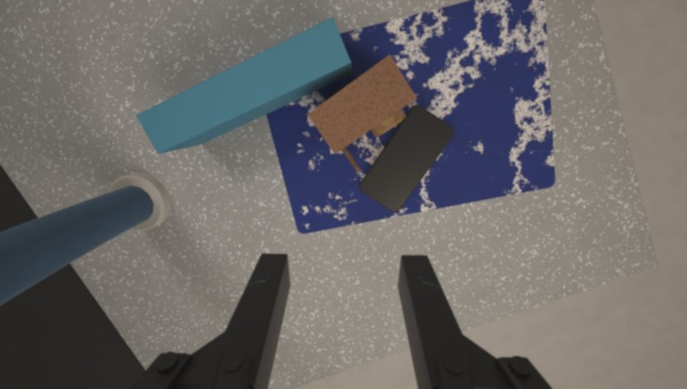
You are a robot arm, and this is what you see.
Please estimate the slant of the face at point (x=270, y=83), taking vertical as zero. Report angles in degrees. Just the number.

90

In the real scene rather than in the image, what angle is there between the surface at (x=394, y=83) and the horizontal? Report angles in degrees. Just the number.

0

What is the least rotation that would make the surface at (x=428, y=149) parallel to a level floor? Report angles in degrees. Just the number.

0

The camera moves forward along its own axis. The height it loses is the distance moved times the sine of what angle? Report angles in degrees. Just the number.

75

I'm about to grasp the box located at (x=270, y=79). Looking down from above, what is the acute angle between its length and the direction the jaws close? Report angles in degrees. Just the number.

24

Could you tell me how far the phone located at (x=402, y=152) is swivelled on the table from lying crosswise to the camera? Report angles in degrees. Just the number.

57

